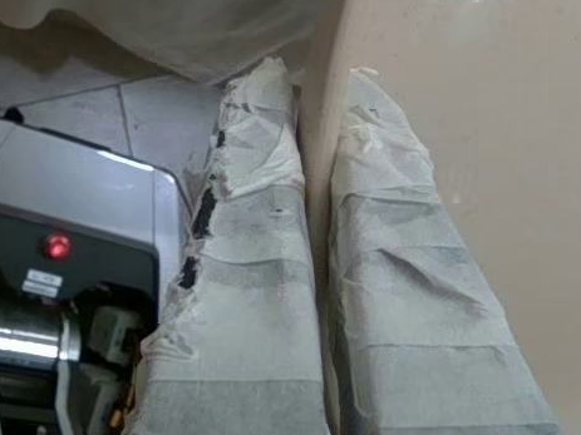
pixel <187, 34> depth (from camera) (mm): 790
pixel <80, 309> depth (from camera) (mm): 1007
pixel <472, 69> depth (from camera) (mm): 161
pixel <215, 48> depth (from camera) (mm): 823
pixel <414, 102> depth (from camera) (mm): 155
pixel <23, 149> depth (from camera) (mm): 884
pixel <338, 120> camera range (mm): 118
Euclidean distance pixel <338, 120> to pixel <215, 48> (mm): 728
